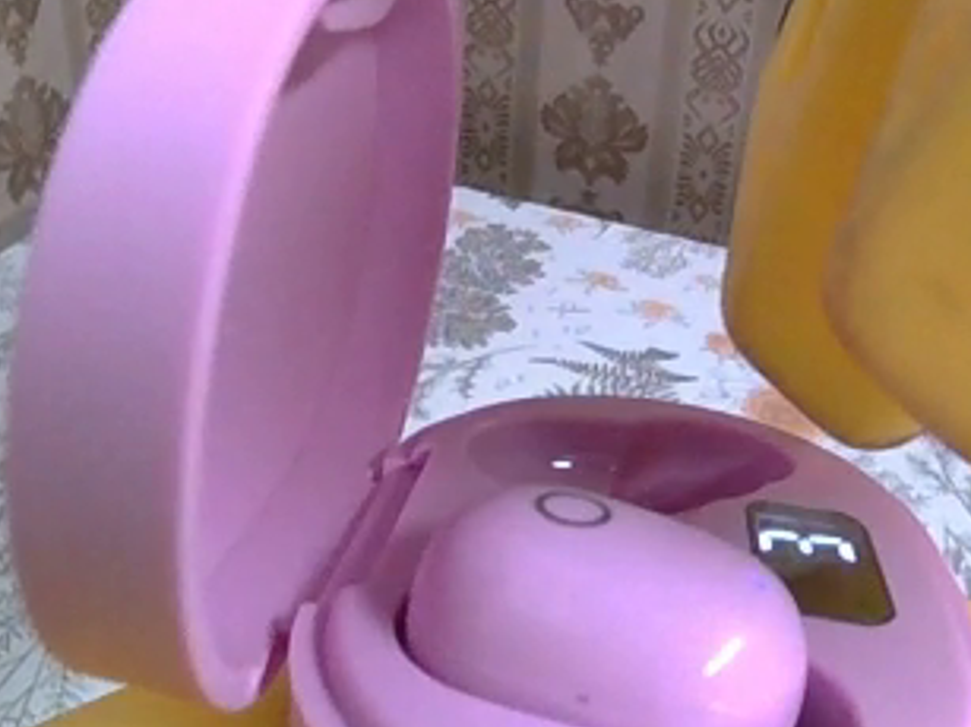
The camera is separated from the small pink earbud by 6.9cm.
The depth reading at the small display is 8.6cm.
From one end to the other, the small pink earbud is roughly 2.3cm.
